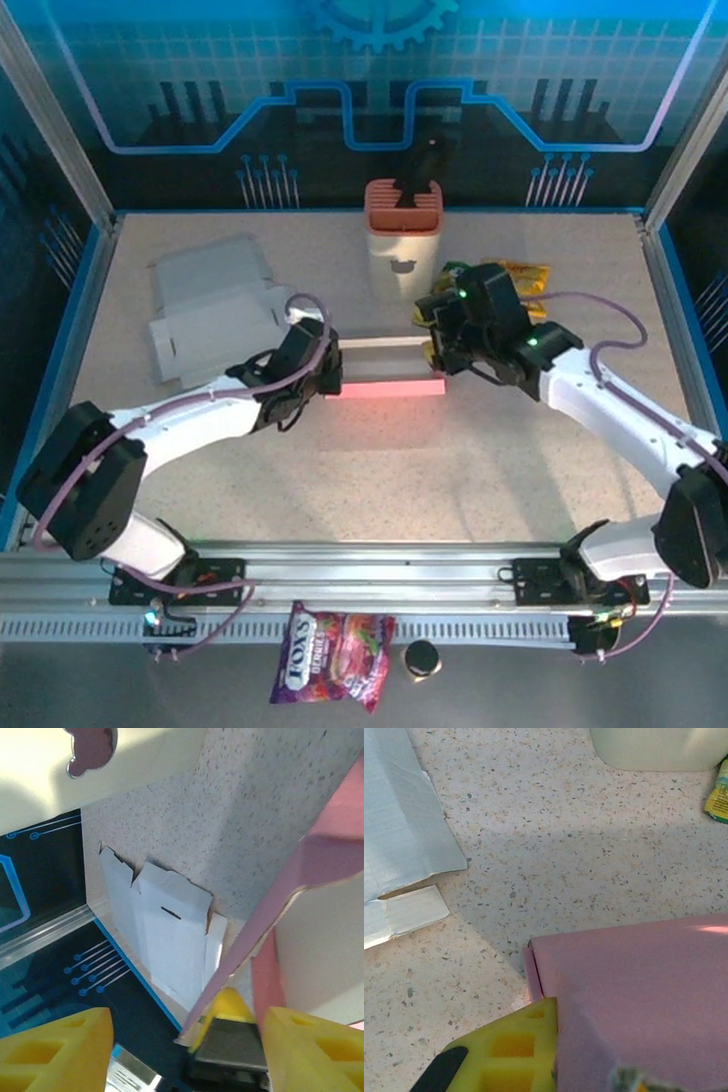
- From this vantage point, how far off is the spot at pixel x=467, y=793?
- 22.0 centimetres
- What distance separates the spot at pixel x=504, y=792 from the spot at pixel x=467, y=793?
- 2.7 centimetres
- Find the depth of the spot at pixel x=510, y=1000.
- 17.9 centimetres
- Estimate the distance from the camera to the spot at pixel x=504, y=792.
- 22.4 centimetres
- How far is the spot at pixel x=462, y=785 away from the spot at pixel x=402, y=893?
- 9.4 centimetres
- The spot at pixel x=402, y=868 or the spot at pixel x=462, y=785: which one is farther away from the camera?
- the spot at pixel x=462, y=785
